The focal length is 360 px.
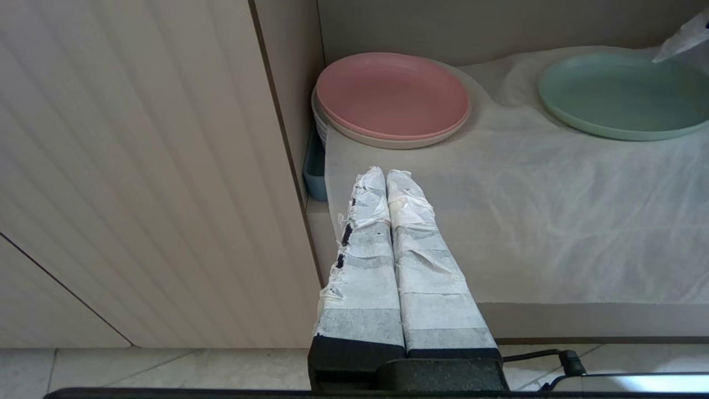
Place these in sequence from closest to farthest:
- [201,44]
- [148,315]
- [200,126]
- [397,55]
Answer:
[201,44] → [200,126] → [397,55] → [148,315]

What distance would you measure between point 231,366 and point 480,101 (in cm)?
64.6

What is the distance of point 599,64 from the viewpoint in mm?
524

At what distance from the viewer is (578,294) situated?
50.4cm

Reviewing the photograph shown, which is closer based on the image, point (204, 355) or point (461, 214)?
point (461, 214)

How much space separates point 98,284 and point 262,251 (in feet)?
0.881

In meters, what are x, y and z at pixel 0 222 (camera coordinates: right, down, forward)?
(-0.422, 0.022, 0.424)

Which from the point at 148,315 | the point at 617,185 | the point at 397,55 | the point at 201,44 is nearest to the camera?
the point at 201,44

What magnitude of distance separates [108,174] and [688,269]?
0.694 m

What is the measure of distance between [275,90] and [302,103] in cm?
11.8

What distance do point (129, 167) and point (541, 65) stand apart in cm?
55.9

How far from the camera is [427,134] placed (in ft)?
1.300

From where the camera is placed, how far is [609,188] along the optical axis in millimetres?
408

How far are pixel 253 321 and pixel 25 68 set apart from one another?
43.5cm

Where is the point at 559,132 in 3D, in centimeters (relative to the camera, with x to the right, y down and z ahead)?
(24.2, -8.5, 42.6)

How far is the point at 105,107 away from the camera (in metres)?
0.310

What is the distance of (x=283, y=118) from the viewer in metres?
0.335

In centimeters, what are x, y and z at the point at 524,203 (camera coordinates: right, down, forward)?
(19.4, 0.0, 41.2)

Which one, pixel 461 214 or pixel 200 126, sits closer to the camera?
pixel 200 126

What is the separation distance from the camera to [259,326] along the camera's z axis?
596 mm

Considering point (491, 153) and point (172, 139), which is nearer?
point (172, 139)

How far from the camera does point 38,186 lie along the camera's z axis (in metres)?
0.380

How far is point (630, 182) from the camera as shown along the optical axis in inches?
15.92
